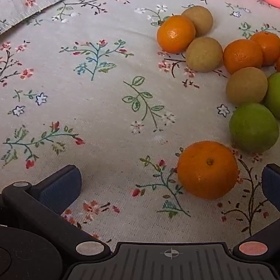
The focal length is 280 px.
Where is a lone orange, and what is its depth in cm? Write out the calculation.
Pixel: (208, 169)
Endpoints: (177, 161), (238, 178)
Apparent size = √((238 − 177)² + (178 − 161)²) = 63 px
True size ≈ 3.5 cm
Distance from the camera = focal length × true size ÷ apparent size = 280 × 3.5 ÷ 63 = 15.6 cm
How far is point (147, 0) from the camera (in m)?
0.269
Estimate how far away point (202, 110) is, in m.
0.197
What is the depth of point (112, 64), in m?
0.208
